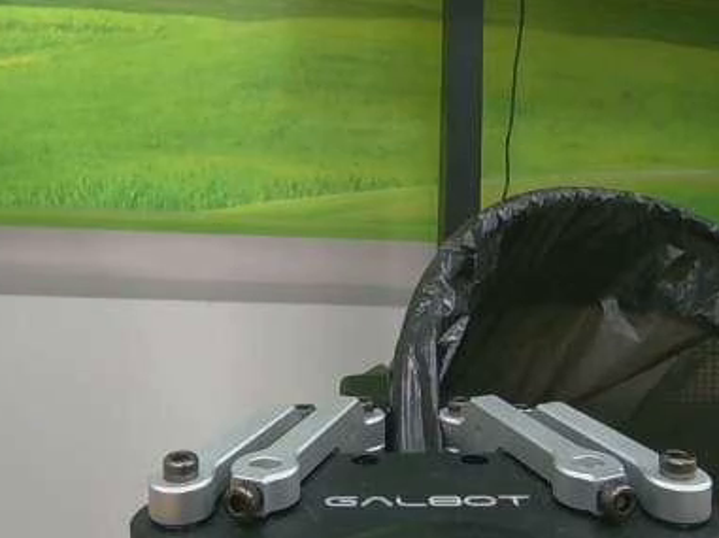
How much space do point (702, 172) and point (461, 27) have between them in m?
0.43

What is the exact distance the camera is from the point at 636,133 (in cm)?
102.7

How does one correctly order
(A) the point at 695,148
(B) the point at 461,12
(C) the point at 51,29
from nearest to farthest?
(B) the point at 461,12 < (C) the point at 51,29 < (A) the point at 695,148

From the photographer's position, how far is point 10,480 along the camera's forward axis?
3.002 feet

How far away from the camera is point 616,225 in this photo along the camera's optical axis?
0.28m

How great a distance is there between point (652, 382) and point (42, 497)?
83.2 cm

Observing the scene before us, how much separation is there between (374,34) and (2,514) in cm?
76.5

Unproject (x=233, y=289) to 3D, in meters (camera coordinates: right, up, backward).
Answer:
(-0.162, -0.025, -0.955)

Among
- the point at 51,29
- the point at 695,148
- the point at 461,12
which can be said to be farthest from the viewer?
the point at 695,148

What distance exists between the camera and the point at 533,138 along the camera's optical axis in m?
1.01

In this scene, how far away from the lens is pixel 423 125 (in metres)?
0.99

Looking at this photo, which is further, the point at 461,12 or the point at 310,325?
the point at 310,325

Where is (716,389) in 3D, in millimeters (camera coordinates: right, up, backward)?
(139, -47, -292)

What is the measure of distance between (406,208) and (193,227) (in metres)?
0.28

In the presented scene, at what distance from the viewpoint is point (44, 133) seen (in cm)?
93.7

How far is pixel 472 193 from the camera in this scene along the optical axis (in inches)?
33.14

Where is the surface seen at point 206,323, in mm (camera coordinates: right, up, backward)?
(-195, -68, -949)

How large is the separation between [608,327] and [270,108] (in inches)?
29.48

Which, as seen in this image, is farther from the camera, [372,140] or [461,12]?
[372,140]

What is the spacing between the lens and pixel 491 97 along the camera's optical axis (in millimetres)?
1006

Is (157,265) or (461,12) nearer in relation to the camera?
(461,12)

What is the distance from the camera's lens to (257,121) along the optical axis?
968 mm

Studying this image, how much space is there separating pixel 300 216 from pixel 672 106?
550 millimetres
